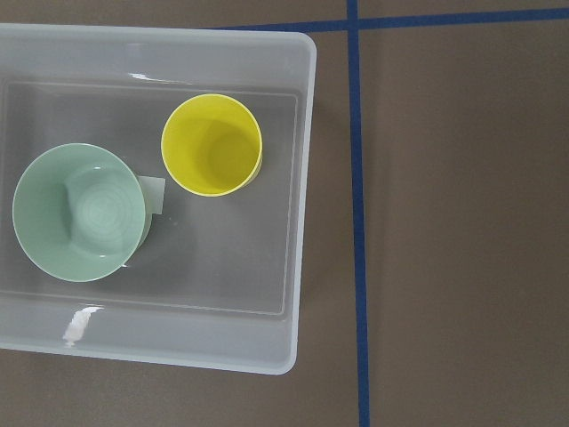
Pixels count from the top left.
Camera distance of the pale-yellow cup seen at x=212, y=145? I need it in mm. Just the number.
386
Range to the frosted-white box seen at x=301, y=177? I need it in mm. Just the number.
292
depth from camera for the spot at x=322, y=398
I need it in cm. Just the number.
38.8
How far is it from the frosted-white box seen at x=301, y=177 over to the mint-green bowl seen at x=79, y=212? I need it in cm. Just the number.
23.6
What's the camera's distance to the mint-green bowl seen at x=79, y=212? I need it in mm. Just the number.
397
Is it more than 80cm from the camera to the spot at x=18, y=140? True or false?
false
